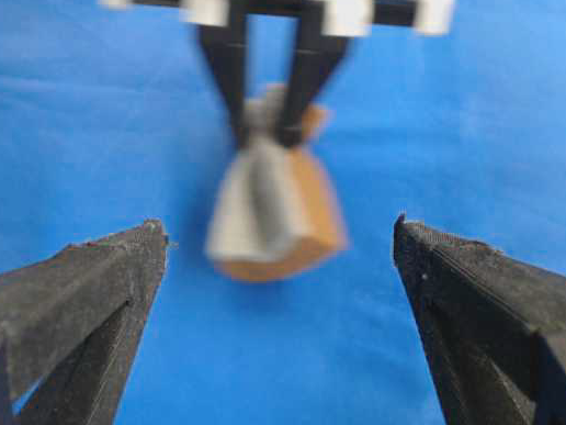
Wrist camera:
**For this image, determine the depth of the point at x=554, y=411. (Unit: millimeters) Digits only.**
89

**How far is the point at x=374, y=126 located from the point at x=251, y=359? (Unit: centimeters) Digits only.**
14.5

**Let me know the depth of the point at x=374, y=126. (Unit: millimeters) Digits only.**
381

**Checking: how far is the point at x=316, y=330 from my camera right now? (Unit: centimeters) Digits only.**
32.4

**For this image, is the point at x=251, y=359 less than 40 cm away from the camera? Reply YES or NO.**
YES

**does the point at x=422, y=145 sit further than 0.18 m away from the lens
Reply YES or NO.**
YES

